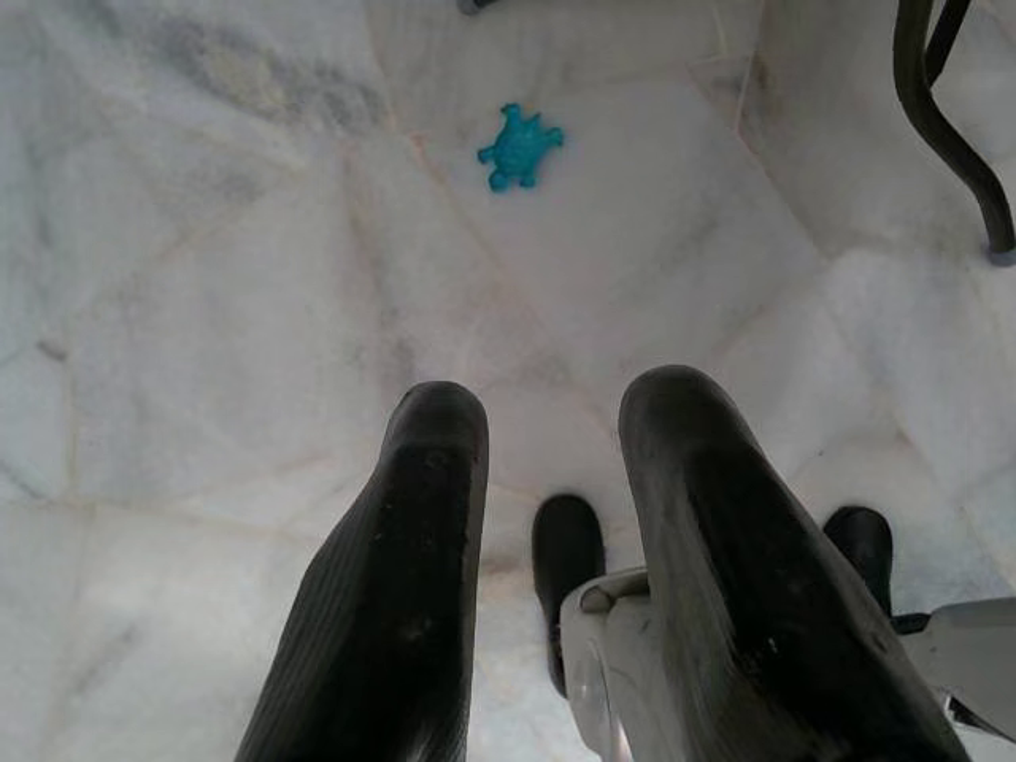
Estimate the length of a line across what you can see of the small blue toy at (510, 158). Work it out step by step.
Real span ≈ 9.3 cm
Opposite edges: (490, 187), (540, 115)
Apparent span = sqrt((540 - 490)^2 + (187 - 115)^2) = 88 px
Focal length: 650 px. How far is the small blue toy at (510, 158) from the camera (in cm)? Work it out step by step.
Depth = focal length * real span / apparent span = 650 * 9.3 / 88 = 68.7 cm
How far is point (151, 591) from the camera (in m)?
0.659
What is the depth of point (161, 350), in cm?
67.7
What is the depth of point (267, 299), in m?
0.679
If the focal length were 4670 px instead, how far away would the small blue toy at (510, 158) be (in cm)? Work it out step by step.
Depth = focal length * real span / apparent span = 4670 * 9.3 / 88 = 493.5 cm
